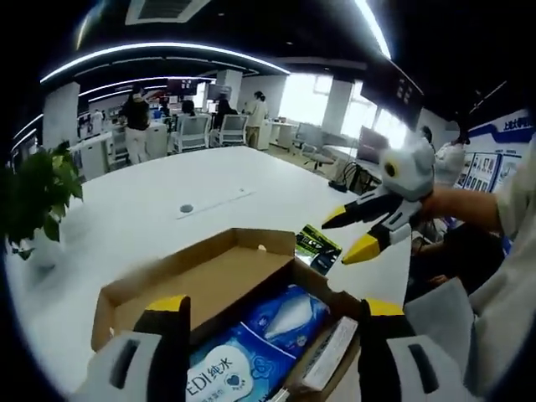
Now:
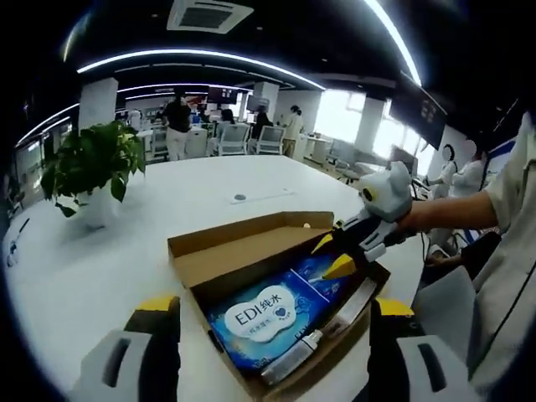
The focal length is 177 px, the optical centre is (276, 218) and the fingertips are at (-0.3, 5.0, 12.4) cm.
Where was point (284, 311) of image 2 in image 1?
[237, 379]
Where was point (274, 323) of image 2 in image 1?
[227, 394]
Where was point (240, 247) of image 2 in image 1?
[185, 284]
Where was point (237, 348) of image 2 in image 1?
out of view
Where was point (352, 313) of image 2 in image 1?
[322, 378]
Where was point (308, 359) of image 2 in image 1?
out of view
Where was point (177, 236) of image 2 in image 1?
[111, 282]
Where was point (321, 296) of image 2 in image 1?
[283, 352]
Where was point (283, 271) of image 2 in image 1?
[231, 327]
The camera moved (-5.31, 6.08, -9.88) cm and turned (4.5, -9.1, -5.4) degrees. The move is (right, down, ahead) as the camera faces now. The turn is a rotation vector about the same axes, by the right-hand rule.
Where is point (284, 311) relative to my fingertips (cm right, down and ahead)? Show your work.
Same point in image 1: (237, 379)
Lens distortion: too large to triangulate
Depth by eye: about 22.8 cm
Right of the camera: about 1.1 cm
Down from the camera: about 13.3 cm
Offset = (right, down, depth) - fingertips = (1.1, 13.3, 22.8) - (-0.3, 5.0, 12.4) = (1.4, 8.3, 10.4) cm
Between the fingers? no
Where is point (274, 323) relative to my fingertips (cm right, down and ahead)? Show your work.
Same point in image 1: (227, 394)
Lens distortion: too large to triangulate
Depth by eye: about 21.1 cm
Right of the camera: about -0.3 cm
Down from the camera: about 14.4 cm
Offset = (right, down, depth) - fingertips = (-0.3, 14.4, 21.1) - (-0.3, 5.0, 12.4) = (0.0, 9.4, 8.7) cm
Between the fingers? no
